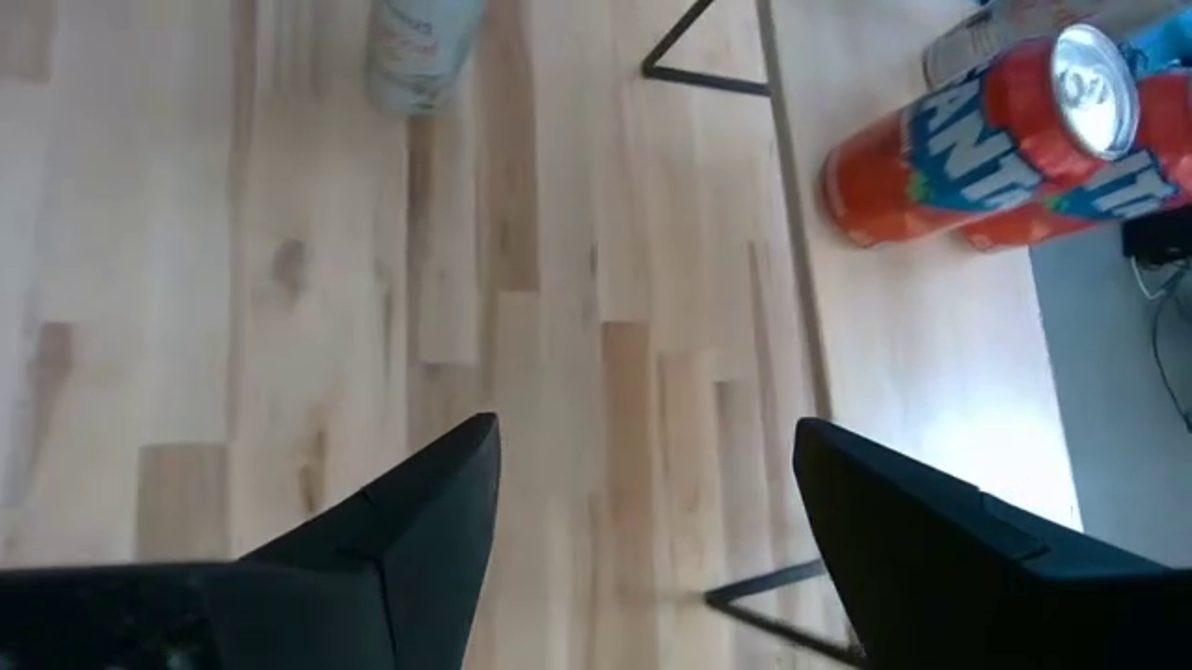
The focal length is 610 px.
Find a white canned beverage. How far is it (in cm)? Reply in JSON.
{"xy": [423, 28], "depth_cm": 31.5}
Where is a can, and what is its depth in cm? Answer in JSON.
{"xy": [1140, 187], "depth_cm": 28.8}
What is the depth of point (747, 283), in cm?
49.0
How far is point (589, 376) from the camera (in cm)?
42.0
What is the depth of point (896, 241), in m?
0.315
